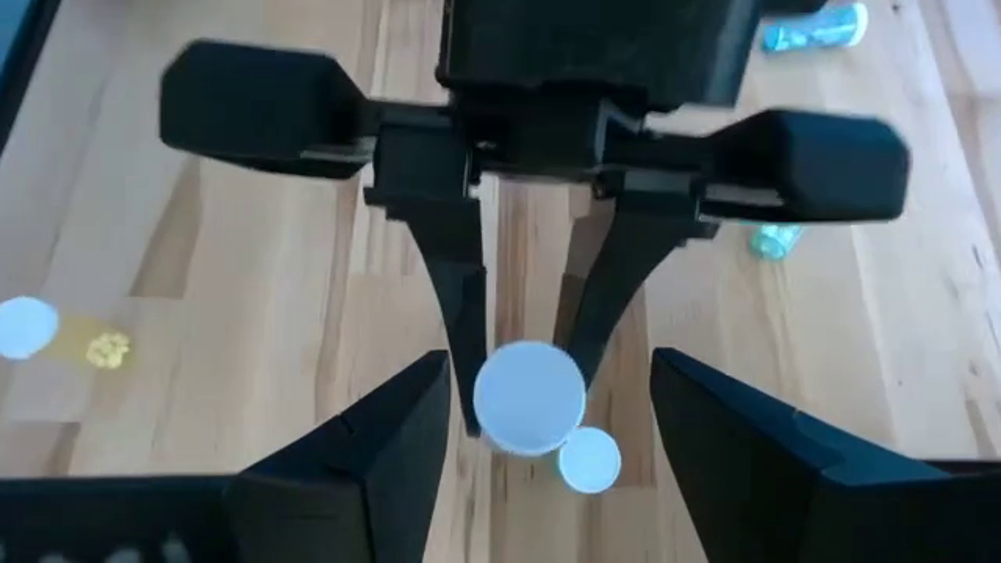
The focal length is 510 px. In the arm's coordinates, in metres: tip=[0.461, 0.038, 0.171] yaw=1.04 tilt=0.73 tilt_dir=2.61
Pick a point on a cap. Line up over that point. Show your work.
Cap: pixel (529, 399)
Where the gripper would land: (556, 376)
Error right in the picture: about -0.006 m
Error up in the picture: about -0.006 m
Picture right, in the arm's axes = (cos(yaw), sin(yaw)) = (cos(1.04), sin(1.04)) = (0.506, 0.862)
Picture up, in the arm's axes = (-sin(yaw), cos(yaw)) = (-0.862, 0.506)
Move = error right * picture right + error up * picture up = -0.006 * (0.506, 0.862) + (-0.006) * (-0.862, 0.506) = (0.002, -0.008) m
New position = tip + move = (0.461, 0.038) + (0.002, -0.008) = (0.463, 0.030) m
Length of the move = sqrt(0.002^2 + (-0.008)^2) = 0.008 m
Lined up before moving (within 0.02 m)? 0.008 < 0.02, so yes
